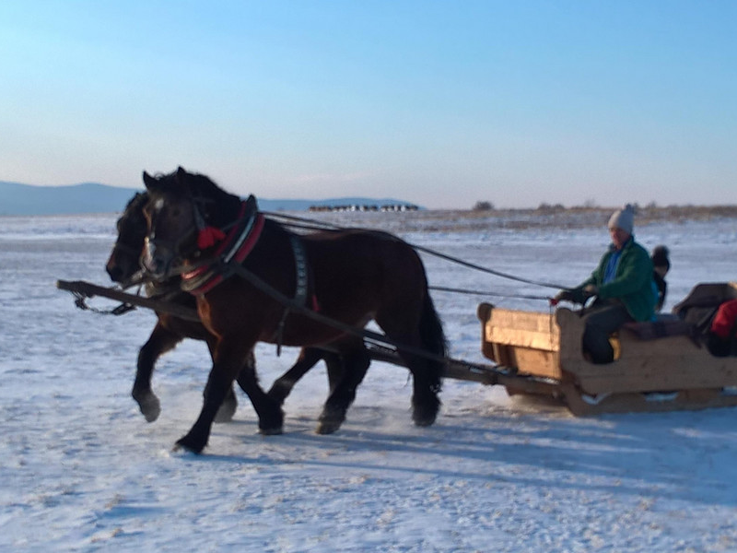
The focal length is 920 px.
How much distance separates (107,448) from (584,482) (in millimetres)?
2939

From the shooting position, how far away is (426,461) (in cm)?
568

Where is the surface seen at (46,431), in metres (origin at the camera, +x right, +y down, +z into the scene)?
(-2.19, 1.06, 6.17)

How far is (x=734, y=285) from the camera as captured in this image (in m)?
8.10

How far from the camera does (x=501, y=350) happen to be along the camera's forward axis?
7580 mm

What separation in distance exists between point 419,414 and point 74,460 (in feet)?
8.08

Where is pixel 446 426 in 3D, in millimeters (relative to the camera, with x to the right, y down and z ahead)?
(569, 1097, 6735)

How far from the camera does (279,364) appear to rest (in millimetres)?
9765

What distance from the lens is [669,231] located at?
33.7 meters

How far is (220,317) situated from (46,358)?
160 inches

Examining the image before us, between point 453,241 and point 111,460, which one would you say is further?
point 453,241

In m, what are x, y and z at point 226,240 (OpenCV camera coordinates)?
(-0.92, -0.24, 5.90)

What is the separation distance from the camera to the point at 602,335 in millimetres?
6754

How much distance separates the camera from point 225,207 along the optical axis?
20.1 feet

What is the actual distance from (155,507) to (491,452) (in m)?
2.30

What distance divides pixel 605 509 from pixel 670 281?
1315 cm

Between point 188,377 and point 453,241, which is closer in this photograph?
point 188,377

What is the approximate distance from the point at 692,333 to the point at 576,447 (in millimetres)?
1581

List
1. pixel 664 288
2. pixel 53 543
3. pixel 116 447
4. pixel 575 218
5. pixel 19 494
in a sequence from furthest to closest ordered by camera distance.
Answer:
pixel 575 218
pixel 664 288
pixel 116 447
pixel 19 494
pixel 53 543

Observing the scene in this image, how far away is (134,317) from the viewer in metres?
13.0

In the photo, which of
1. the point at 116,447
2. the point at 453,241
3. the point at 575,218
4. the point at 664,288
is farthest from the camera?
the point at 575,218

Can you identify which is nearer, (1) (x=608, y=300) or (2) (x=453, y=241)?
(1) (x=608, y=300)

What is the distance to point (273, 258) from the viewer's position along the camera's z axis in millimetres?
6132
